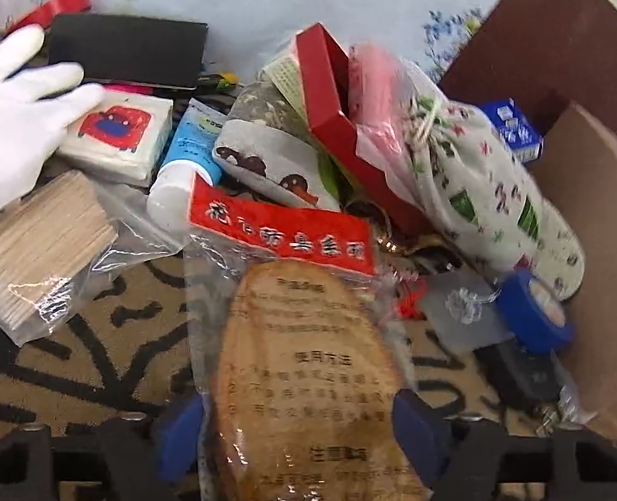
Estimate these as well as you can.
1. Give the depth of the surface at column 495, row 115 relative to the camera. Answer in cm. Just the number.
33.8
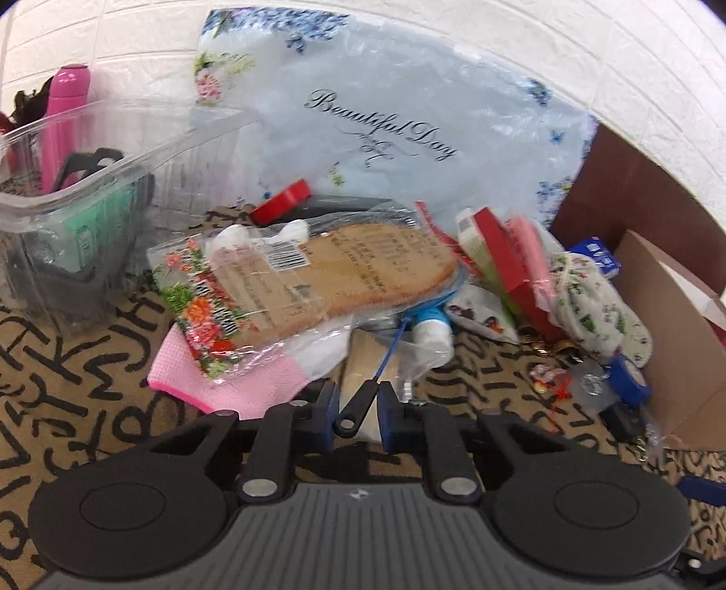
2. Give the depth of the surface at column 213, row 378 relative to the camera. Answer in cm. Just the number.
14.4
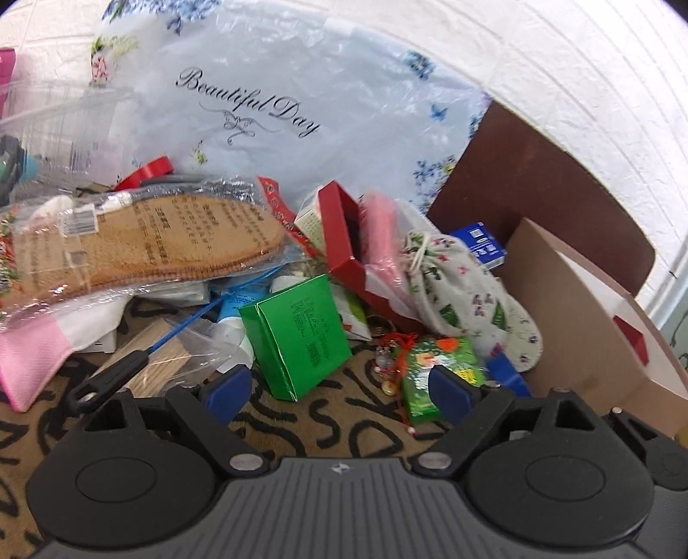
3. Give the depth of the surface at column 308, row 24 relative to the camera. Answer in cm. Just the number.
24.1
